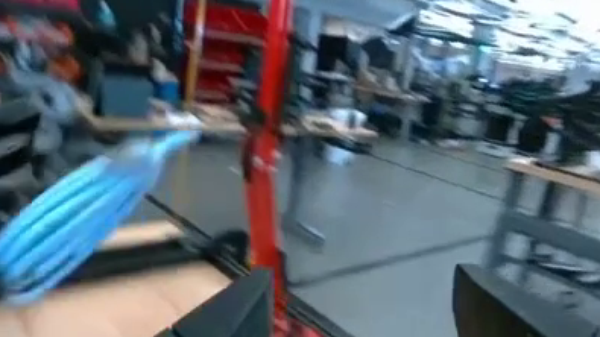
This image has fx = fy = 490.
Operator: Camera distance of the spot at pixel (128,125)? A rough figure will do.
Robot: 2.4 meters
Operator: Which is nearer to us in this shot, the spot at pixel (53,50) or the spot at pixel (527,267)?
Robot: the spot at pixel (53,50)
Operator: What's nearer the camera in this picture, the spot at pixel (483,242) or the spot at pixel (72,44)?
Robot: the spot at pixel (72,44)
